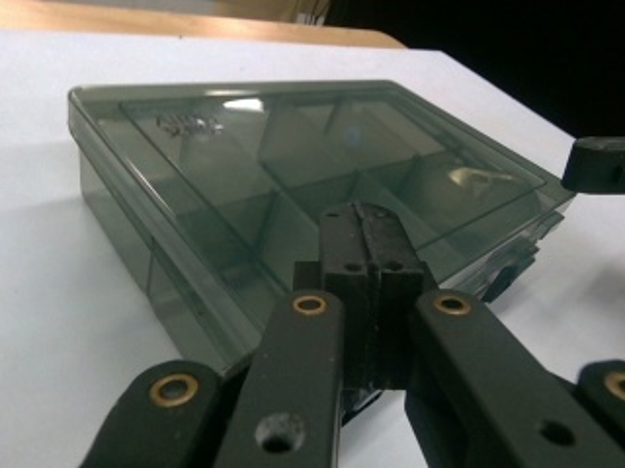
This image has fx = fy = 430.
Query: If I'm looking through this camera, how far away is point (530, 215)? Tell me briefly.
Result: Close to 20.3 centimeters.
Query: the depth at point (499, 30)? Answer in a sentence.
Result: That's 104.6 centimeters.
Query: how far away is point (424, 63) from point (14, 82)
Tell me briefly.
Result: About 43.2 centimeters apart.
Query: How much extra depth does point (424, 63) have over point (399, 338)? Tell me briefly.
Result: 43.1 centimeters.
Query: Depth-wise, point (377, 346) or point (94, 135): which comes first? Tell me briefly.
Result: point (377, 346)
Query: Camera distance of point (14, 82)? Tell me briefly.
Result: 21.8 centimeters or so.
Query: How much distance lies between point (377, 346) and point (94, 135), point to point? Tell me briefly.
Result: Roughly 11.9 centimeters in a straight line.
